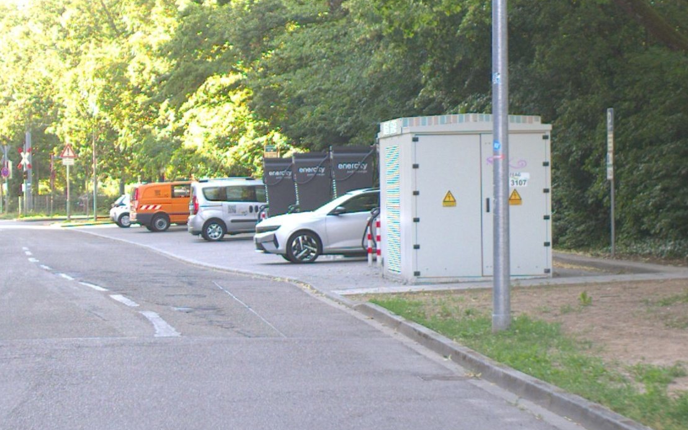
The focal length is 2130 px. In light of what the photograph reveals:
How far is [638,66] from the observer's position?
3854cm

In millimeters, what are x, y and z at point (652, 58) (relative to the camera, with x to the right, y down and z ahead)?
(5435, -2741, 37760)

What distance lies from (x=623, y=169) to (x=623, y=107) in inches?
80.3

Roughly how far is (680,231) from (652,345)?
19779mm

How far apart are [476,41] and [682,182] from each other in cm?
1087

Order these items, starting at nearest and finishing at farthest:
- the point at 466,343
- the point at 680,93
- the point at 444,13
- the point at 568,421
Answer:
the point at 568,421
the point at 466,343
the point at 680,93
the point at 444,13

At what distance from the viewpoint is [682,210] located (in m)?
35.4

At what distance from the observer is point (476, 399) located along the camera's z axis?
1557 centimetres

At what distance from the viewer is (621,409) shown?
44.6 ft

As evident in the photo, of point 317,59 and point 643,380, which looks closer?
point 643,380

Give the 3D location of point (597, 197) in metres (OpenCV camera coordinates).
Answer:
(4.94, -0.34, 41.81)

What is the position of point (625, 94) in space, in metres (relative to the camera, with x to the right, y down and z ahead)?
(5.30, -2.26, 40.34)

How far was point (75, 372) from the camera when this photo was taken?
1744 centimetres

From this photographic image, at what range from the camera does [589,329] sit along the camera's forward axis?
69.0 ft

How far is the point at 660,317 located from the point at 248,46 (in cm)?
5387

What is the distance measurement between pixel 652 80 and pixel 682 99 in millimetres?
2806

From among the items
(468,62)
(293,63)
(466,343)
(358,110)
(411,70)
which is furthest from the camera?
(293,63)

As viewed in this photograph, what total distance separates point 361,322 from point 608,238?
19.1m

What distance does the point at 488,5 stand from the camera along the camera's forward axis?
139 feet

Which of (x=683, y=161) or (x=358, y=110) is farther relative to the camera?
(x=358, y=110)

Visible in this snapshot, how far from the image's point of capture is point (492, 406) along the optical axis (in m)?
15.1

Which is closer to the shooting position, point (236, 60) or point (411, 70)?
point (411, 70)

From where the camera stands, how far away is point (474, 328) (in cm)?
2152
